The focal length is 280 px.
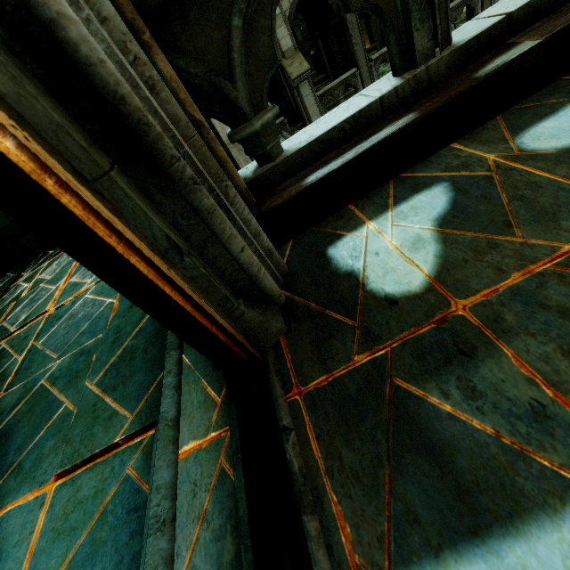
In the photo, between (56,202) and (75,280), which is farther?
(75,280)

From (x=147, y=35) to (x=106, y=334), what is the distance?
193 centimetres

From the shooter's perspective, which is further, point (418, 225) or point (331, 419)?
point (418, 225)

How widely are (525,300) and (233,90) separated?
1.45 m

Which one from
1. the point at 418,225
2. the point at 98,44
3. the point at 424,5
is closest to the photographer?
the point at 98,44

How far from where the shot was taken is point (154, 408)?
144 cm

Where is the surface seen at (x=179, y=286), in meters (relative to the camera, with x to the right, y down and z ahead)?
(-0.30, 0.00, 0.82)

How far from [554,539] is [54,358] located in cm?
317

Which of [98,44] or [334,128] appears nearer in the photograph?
[98,44]

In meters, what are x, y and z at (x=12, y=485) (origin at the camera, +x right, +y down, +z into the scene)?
(-1.54, 1.13, 1.61)

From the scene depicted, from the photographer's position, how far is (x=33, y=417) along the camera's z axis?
1.97 metres

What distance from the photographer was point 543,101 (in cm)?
137

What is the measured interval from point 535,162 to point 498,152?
0.18m

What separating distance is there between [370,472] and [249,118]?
60.8 inches

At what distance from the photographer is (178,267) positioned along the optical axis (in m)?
0.94

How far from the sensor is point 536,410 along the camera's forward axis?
67cm

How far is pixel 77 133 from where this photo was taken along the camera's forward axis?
706 millimetres

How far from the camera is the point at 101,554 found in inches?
43.6

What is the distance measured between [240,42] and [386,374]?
1490 millimetres

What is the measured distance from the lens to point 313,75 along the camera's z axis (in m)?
26.6

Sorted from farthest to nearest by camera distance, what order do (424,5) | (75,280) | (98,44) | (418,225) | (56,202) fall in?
(75,280), (424,5), (418,225), (98,44), (56,202)

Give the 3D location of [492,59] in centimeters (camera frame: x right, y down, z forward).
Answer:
(103, -112, 141)

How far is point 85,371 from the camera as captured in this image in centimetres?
204
